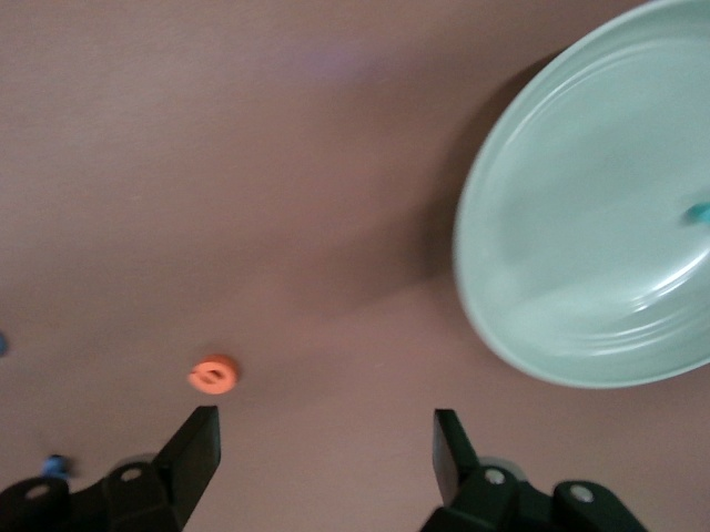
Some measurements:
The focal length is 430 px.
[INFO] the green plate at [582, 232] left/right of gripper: Right
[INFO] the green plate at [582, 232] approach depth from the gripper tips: 74 mm
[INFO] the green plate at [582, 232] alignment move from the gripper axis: Right 133 mm / up 71 mm
